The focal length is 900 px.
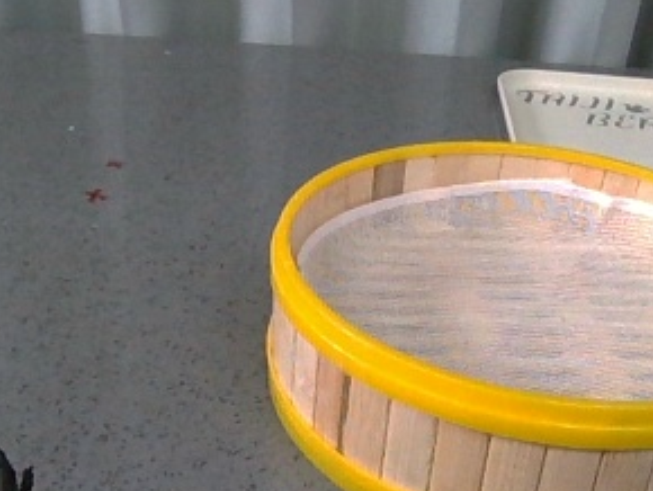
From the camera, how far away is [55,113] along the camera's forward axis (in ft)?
2.117

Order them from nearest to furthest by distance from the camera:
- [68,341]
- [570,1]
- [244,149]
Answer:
[68,341]
[244,149]
[570,1]

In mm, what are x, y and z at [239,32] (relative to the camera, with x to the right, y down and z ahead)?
(-78, -191, 829)

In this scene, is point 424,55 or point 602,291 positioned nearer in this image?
point 602,291

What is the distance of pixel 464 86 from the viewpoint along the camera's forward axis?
0.753m

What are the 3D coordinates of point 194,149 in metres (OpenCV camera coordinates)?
(-0.087, -0.062, 0.599)

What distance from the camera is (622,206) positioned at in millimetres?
443

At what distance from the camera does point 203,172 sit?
1.865 ft

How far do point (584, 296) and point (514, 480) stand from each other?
144mm

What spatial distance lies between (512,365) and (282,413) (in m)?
0.091

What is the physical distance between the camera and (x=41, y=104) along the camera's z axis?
0.662 metres

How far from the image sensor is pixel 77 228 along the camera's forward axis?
0.491 meters

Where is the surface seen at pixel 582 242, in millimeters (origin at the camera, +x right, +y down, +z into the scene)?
(124, -1, 441)

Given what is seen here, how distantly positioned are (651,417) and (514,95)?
1.651 ft

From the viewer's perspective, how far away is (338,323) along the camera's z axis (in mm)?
301

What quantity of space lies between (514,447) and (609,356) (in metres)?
0.105

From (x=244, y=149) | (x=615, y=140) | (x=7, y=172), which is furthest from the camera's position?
(x=615, y=140)

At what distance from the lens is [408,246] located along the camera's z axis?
0.429 meters

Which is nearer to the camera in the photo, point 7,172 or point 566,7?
point 7,172

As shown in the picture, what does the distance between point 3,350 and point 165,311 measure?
7.5cm

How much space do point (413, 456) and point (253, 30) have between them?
595mm

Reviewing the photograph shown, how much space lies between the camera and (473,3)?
792 millimetres
